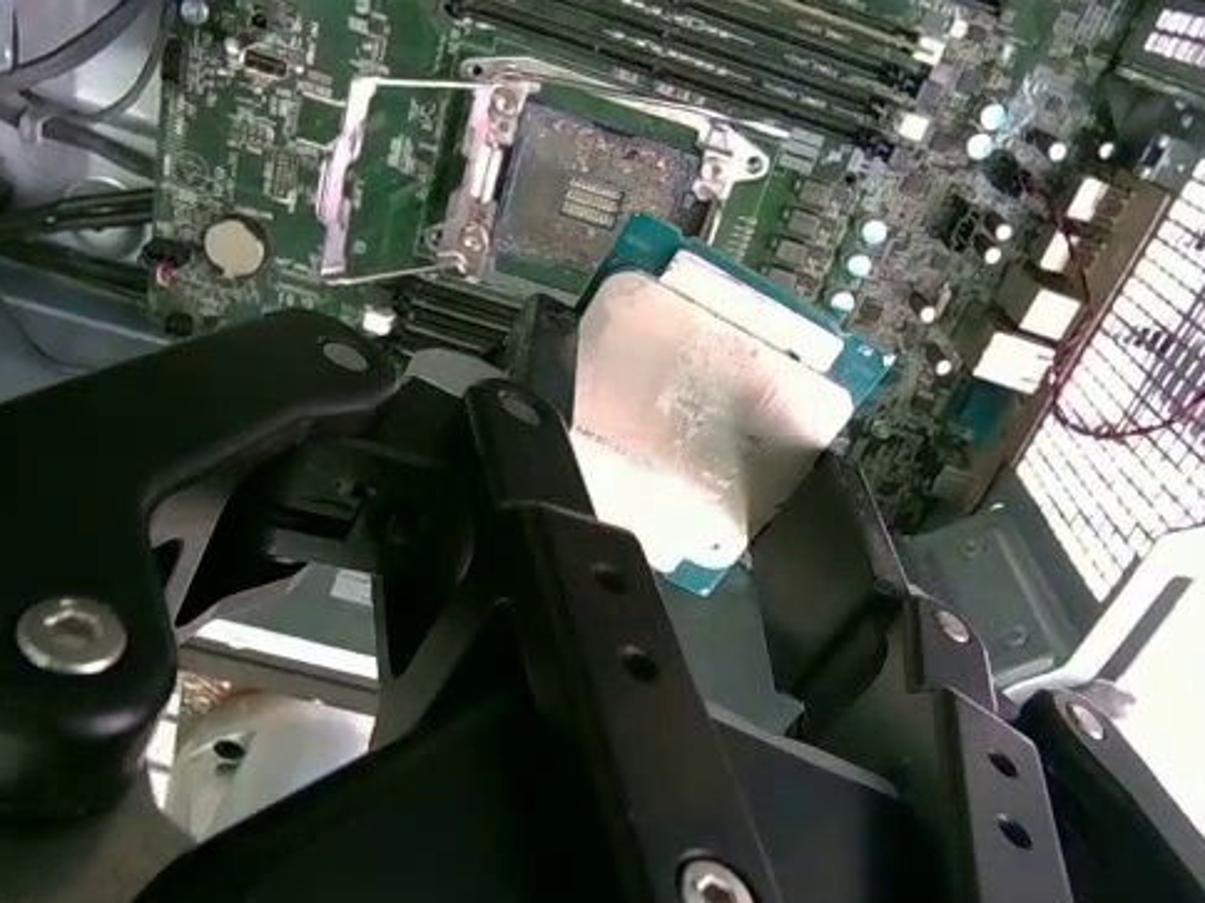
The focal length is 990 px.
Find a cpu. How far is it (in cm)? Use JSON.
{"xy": [700, 409], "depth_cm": 15.1}
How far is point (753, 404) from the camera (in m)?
0.150
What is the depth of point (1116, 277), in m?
0.306
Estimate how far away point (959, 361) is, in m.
0.354
